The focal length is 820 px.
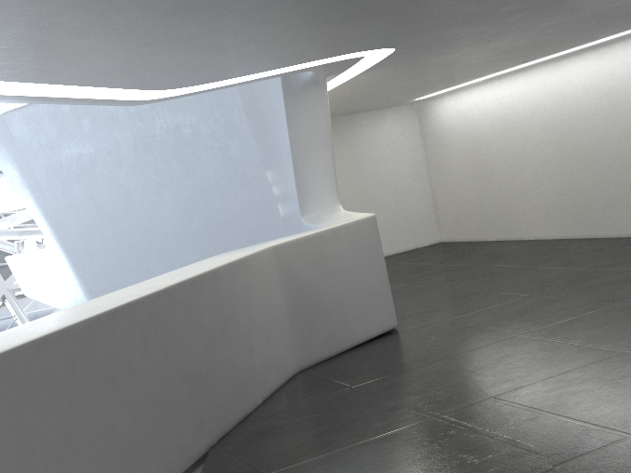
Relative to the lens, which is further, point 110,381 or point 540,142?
point 540,142

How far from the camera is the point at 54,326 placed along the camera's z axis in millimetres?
6442

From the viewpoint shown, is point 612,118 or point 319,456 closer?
point 319,456

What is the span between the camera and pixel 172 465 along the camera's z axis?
749cm

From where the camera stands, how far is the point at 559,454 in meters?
6.38

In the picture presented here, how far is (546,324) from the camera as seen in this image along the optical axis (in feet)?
34.9

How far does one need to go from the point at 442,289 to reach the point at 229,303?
21.7 ft

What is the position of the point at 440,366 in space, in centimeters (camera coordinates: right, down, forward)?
(144, 149, 961)

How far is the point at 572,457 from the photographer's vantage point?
628cm

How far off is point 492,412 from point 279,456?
199cm

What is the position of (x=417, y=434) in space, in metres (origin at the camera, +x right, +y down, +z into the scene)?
(0.90, 1.76, 7.44)

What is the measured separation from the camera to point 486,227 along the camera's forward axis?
817 inches

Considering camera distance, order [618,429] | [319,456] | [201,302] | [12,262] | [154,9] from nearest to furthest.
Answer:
1. [154,9]
2. [618,429]
3. [319,456]
4. [201,302]
5. [12,262]

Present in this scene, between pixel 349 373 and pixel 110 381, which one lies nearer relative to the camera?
pixel 110 381

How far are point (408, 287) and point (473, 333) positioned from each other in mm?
4905

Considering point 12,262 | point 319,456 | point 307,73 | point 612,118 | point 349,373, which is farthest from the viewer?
point 12,262

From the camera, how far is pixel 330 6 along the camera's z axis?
722cm

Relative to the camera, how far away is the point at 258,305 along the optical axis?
988 centimetres

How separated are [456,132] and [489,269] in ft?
19.3

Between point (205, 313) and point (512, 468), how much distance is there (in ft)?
11.8

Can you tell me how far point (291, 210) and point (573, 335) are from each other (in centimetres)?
635

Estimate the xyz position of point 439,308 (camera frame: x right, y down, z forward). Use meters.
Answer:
(1.95, 1.13, 13.20)

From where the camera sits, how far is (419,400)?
8.43 m
